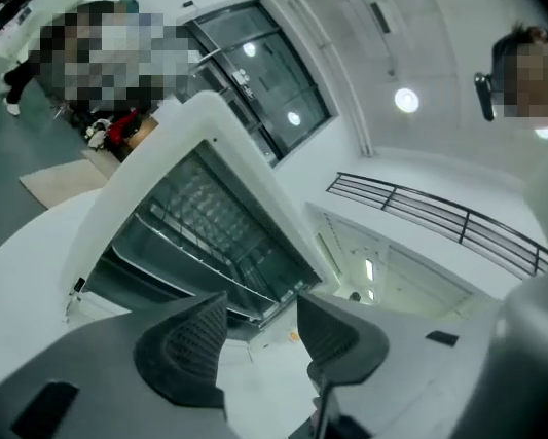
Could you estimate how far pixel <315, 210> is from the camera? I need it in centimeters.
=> Depth: 413.1 centimeters.
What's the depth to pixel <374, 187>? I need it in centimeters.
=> 316.9 centimeters from the camera.
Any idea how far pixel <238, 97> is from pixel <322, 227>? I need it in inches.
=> About 154.3 inches, straight-line.
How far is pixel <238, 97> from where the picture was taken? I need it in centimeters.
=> Close to 245.2 centimeters.
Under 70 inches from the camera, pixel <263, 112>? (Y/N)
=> N
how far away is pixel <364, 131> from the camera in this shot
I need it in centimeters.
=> Roughly 355.8 centimeters from the viewpoint.
